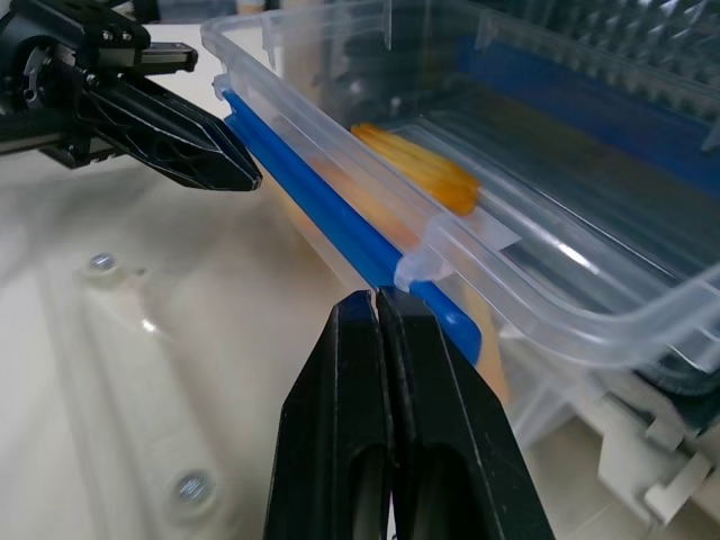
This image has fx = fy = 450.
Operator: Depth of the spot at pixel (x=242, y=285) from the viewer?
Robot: 0.241 metres
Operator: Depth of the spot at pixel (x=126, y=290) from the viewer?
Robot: 0.232 metres
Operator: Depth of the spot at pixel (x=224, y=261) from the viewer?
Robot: 0.254 metres
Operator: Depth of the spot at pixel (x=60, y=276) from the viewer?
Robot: 0.237 metres
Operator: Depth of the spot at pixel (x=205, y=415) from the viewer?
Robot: 0.182 metres
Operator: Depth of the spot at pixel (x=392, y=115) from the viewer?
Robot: 0.277 metres
